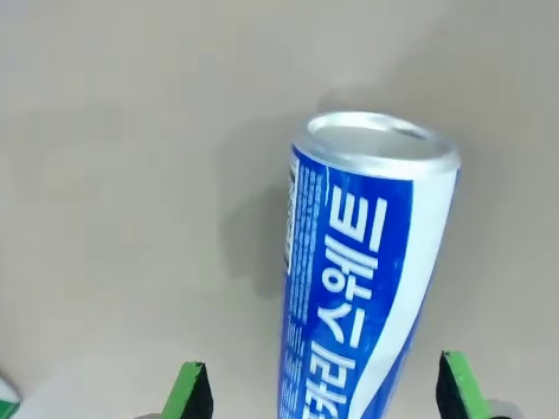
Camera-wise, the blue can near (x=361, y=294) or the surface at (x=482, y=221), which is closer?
blue can near (x=361, y=294)
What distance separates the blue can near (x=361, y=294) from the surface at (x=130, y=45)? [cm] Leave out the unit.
13.3
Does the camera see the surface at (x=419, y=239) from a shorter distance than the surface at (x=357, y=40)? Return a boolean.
true
